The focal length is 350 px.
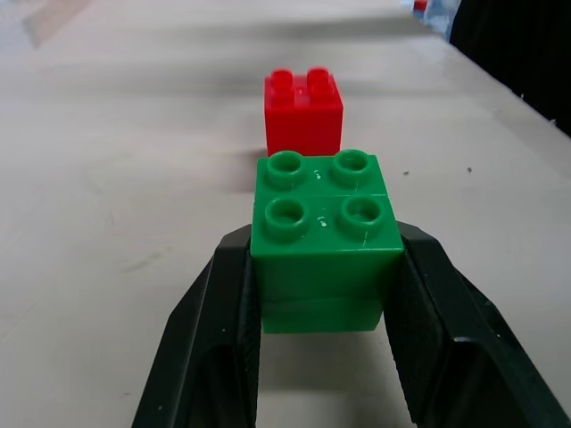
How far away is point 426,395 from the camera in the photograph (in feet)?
0.212

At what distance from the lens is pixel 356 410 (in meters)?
0.086

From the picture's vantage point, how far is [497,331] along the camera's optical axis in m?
0.061

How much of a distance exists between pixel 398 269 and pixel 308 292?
0.021 meters

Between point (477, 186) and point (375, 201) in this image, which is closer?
point (375, 201)

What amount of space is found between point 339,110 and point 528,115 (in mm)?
137

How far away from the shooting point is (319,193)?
86 mm

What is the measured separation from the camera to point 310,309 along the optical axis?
0.087 metres

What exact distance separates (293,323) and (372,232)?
0.113 feet

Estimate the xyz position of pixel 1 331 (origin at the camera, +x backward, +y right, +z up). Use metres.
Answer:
(-0.113, -0.093, -0.038)

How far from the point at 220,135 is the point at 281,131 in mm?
57

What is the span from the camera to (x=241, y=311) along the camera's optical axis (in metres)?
0.063

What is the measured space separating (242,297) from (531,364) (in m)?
0.051

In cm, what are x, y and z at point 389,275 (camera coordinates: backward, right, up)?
(-7.8, 2.3, -1.3)

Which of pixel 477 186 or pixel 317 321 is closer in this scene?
pixel 317 321

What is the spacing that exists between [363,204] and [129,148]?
149 mm

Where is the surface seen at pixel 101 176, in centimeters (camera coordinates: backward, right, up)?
(-16.9, -8.9, 1.9)

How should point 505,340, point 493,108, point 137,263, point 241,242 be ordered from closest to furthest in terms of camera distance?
point 505,340
point 241,242
point 137,263
point 493,108

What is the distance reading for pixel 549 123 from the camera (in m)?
0.196

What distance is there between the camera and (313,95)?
0.141 meters

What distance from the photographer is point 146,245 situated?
0.450 feet

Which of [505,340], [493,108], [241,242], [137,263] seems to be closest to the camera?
[505,340]

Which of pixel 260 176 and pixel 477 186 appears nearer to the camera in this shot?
pixel 260 176
